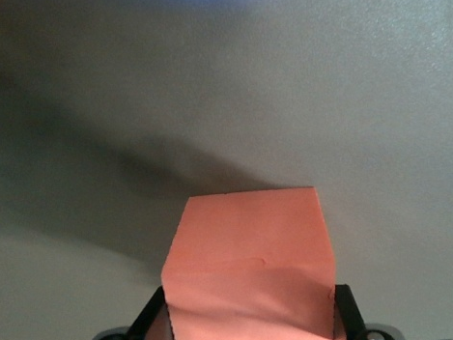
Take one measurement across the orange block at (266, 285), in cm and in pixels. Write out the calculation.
True span ≈ 5.9 cm
Edge pixels: (165, 293), (334, 281)
Span in the image = √((334 - 165)² + (293 - 281)²) = 169 px
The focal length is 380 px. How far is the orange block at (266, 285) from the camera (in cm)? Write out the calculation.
Distance from the camera = focal length × true span / span in the image = 380 × 5.9 / 169 = 13.3 cm
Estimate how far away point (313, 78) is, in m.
0.16
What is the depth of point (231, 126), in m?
0.17
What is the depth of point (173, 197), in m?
0.18
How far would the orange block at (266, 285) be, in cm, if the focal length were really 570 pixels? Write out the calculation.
Distance from the camera = focal length × true span / span in the image = 570 × 5.9 / 169 = 19.9 cm
